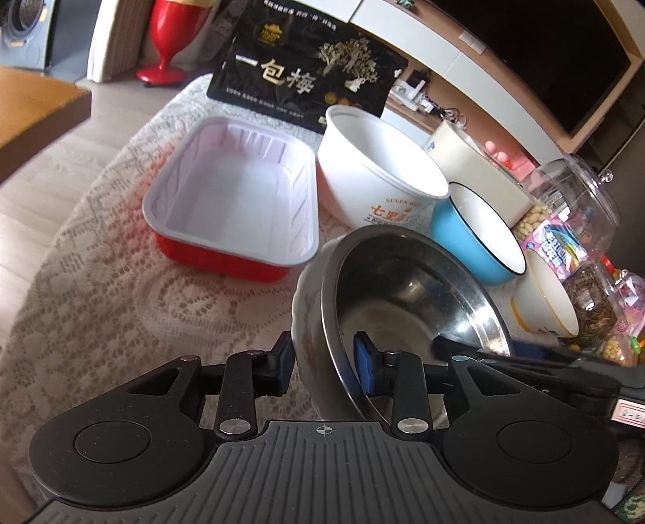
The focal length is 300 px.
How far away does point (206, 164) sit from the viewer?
0.256m

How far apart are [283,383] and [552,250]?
59.7cm

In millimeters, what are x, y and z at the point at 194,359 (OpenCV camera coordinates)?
(-43, 31, 89)

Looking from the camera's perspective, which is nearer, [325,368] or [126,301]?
[325,368]

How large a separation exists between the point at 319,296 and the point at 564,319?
45.0 centimetres

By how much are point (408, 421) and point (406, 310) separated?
159 mm

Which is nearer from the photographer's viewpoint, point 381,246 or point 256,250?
point 381,246

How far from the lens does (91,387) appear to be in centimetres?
11.4

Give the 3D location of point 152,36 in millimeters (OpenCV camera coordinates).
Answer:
(-743, -995, 858)

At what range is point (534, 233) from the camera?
49.8 cm

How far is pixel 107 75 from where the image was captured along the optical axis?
0.884m

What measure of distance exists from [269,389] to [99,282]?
0.135m

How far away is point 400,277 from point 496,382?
0.456 ft

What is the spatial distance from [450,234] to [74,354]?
334 millimetres

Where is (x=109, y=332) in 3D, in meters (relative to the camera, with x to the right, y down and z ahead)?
(-0.122, 0.038, 0.137)

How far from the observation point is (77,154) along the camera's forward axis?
25.36 inches

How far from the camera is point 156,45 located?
900 mm

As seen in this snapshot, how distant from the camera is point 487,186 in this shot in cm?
47.4

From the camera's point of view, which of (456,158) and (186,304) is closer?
(186,304)

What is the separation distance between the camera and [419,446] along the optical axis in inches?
2.06

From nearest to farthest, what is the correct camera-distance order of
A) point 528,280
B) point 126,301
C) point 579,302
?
point 126,301, point 528,280, point 579,302

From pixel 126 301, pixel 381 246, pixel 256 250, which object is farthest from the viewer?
pixel 256 250

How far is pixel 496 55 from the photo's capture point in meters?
1.257
